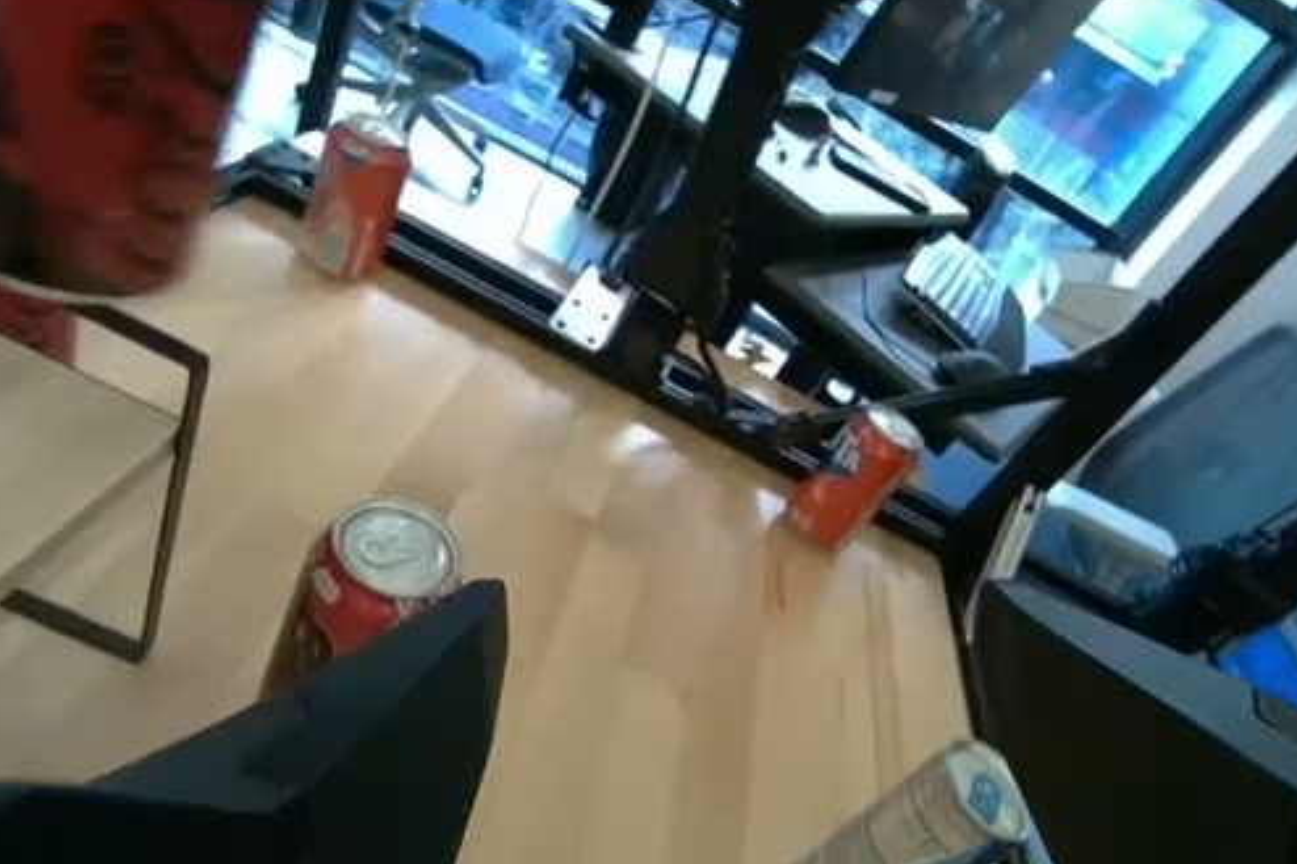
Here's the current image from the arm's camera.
Between the red canned beverage @ (363,177) and the red aluminium cola can @ (69,80), the one lying at greater depth is the red canned beverage.
The actual length of the red canned beverage @ (363,177) is close to 129 mm.
